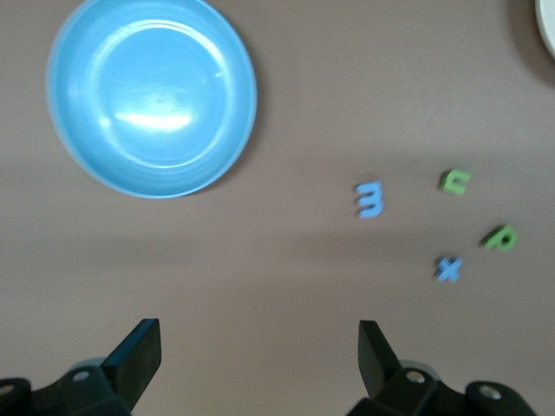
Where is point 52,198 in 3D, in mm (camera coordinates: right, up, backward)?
(-250, 14, -366)

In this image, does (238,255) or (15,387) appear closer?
(15,387)

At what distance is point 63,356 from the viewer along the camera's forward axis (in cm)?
40.3

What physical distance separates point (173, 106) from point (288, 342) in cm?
29.8

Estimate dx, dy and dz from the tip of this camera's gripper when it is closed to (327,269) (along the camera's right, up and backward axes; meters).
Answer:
(0.064, -0.004, -0.221)

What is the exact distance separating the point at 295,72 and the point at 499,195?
0.261 meters

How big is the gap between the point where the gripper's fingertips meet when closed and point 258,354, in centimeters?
26.5

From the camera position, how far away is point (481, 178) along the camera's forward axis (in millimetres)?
367

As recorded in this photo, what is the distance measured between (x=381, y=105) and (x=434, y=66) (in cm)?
6.6

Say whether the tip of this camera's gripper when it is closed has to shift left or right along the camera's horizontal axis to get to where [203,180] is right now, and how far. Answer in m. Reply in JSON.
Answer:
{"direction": "left", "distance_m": 0.068}

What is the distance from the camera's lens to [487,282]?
0.391 meters

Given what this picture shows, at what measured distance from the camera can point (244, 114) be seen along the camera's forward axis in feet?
1.090

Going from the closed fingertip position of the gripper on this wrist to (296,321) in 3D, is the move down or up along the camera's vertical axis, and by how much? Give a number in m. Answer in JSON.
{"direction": "down", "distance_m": 0.067}

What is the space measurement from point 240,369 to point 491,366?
1.016 ft

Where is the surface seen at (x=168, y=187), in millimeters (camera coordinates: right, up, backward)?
(-116, 25, -348)

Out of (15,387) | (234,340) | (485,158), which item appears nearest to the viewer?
(15,387)

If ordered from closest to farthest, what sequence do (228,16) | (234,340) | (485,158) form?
1. (228,16)
2. (485,158)
3. (234,340)

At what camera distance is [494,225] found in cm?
37.7

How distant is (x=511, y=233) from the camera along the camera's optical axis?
0.372 m

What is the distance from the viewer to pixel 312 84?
0.345 metres

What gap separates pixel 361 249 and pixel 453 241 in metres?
0.105

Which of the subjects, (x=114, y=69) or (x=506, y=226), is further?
(x=506, y=226)

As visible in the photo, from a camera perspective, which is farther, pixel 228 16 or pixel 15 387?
pixel 228 16

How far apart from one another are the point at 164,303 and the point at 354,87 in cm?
32.0

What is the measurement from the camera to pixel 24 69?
0.340 metres

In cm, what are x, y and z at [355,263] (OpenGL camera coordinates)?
(8.7, -6.0, -38.4)

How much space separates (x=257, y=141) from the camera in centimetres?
35.6
